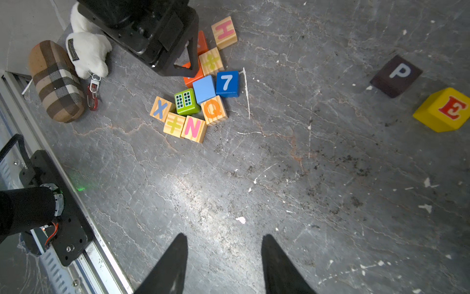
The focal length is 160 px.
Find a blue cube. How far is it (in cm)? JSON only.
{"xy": [227, 90], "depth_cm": 22.1}
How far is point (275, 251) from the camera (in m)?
0.077
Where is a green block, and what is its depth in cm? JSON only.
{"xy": [188, 107], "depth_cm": 22.8}
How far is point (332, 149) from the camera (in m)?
0.199
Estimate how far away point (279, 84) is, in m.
0.220
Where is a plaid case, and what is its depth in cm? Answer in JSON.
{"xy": [56, 80], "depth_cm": 27.8}
